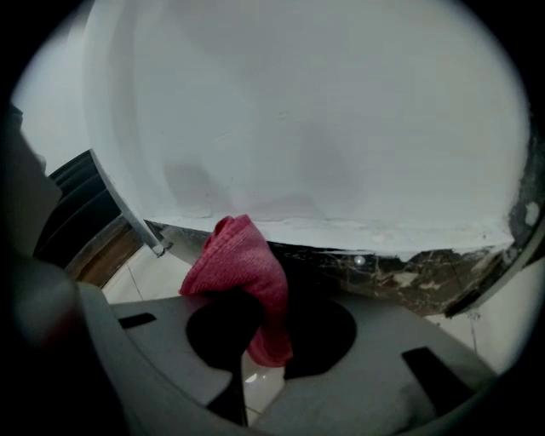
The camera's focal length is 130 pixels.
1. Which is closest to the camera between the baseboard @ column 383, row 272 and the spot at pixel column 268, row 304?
the baseboard @ column 383, row 272
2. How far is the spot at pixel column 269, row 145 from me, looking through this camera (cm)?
7.3 cm
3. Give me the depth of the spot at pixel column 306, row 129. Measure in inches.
2.4 in
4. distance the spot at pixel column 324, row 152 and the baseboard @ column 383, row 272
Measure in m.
0.081 m
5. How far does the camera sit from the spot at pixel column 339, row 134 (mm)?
55 mm
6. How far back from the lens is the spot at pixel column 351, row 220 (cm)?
7.2 cm
